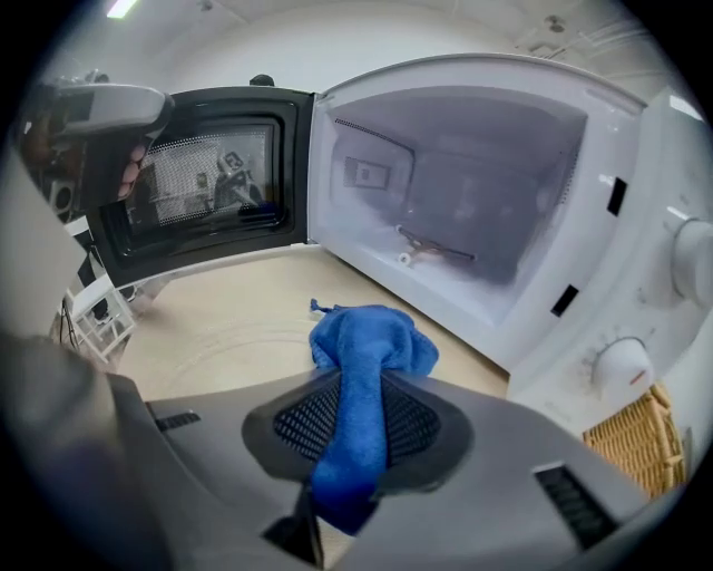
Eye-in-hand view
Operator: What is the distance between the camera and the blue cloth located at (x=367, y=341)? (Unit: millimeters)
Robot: Approx. 108 millimeters
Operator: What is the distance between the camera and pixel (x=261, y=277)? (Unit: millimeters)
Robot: Approx. 218 millimeters
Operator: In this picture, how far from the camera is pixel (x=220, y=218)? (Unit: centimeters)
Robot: Approx. 19.5 centimeters
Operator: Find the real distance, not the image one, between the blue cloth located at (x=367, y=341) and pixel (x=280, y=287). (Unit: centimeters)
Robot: Approx. 15.0 centimeters
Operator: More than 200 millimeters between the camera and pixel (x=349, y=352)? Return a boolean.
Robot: False
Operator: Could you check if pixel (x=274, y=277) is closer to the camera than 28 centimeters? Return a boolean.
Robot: True
